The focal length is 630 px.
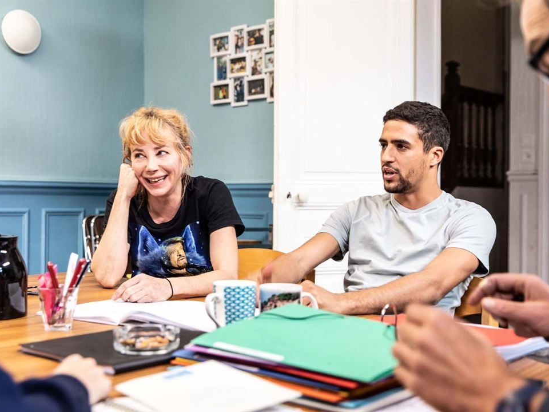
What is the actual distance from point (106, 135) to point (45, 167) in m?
0.55

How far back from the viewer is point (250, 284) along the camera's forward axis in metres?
1.11

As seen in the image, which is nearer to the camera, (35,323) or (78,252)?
(35,323)

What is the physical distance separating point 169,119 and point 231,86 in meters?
2.26

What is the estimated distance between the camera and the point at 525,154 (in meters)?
4.68

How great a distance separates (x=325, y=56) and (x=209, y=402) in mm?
2748

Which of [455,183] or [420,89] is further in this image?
[455,183]

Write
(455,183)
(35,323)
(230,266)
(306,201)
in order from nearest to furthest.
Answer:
(35,323)
(230,266)
(306,201)
(455,183)

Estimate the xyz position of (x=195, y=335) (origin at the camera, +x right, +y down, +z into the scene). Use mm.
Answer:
(-133, 216, 1049)

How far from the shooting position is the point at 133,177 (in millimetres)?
2002

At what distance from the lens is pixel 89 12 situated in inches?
174

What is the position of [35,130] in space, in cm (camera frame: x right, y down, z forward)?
(-157, -49, 408)

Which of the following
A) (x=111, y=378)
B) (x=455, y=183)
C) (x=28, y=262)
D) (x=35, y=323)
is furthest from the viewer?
(x=455, y=183)

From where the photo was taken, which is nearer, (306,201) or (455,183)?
(306,201)

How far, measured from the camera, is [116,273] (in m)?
1.80

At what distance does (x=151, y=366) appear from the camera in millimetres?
901

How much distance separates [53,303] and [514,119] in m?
4.34

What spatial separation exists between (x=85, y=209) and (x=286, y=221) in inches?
71.6

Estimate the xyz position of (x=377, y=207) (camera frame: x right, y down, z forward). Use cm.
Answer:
(33, 0, 202)

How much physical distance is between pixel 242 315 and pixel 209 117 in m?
3.40

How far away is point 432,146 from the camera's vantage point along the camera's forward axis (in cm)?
202

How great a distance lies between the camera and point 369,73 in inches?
130

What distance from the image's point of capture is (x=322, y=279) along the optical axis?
10.5 ft
